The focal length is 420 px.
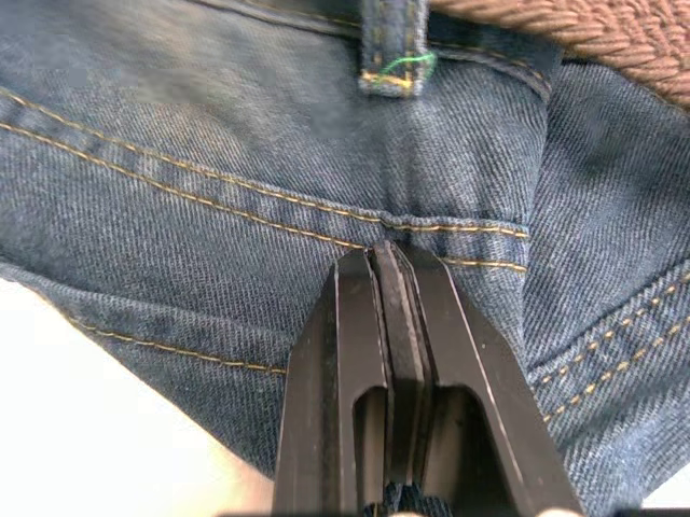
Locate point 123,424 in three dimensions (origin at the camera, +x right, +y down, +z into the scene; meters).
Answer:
(-0.049, 0.039, 0.094)

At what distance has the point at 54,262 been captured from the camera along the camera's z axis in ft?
0.331

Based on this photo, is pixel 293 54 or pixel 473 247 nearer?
pixel 473 247

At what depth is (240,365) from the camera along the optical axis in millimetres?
92

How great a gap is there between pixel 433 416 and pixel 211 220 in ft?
0.222

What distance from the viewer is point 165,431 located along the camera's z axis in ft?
0.304

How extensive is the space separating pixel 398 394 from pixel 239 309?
4.9cm

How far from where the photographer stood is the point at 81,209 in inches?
3.98

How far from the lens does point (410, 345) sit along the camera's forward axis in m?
0.062

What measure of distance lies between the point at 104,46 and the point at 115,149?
0.035 m

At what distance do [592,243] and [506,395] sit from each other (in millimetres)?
54

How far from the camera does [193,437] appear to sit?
0.092 meters

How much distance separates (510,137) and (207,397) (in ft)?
0.287

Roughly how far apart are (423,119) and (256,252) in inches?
1.92

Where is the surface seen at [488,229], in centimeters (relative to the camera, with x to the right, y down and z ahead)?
(3.1, -0.5, 8.9)

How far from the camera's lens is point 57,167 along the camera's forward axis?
0.105 m

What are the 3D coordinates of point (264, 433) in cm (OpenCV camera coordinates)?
(-1.7, 3.9, 9.0)

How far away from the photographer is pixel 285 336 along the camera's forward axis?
94mm

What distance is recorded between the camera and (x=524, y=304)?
8.9cm
